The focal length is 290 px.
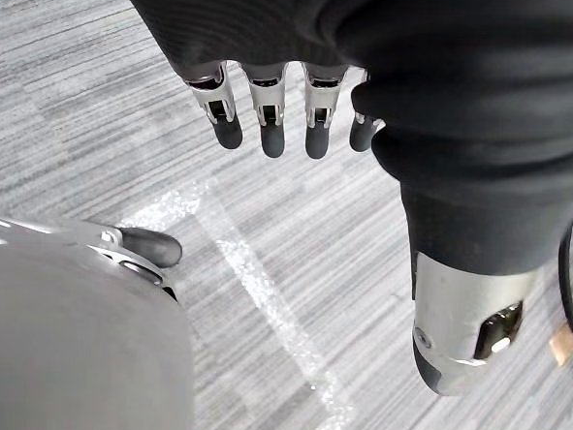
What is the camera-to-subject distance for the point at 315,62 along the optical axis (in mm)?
93

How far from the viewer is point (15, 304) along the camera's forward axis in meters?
0.15

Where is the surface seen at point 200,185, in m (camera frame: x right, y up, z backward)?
(-0.161, 0.055, -0.567)

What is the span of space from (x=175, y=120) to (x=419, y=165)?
57.2cm

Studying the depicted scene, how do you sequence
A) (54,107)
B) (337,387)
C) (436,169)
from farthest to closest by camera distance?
1. (337,387)
2. (54,107)
3. (436,169)

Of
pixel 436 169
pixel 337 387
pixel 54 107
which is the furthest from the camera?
pixel 337 387

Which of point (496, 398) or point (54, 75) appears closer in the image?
point (54, 75)

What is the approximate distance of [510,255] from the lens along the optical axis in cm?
6.6

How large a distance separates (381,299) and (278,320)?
0.833 feet

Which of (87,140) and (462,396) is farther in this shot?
(462,396)

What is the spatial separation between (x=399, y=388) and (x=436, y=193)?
0.78 metres

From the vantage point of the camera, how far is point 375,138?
0.08m

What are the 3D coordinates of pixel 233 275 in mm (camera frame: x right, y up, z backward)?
(-103, -119, -576)

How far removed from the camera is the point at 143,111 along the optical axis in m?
0.54

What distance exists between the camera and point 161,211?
0.54 m

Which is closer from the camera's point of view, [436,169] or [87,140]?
[436,169]

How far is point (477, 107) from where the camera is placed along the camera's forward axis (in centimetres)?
5.0

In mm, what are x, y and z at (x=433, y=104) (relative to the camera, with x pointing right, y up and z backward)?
(27, 21, -54)

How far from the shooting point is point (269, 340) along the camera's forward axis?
58.9 centimetres

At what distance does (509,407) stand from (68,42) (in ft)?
4.35

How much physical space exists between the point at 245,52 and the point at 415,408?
0.85 metres

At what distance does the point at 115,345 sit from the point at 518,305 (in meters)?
0.20

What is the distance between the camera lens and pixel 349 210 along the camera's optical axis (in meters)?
0.67
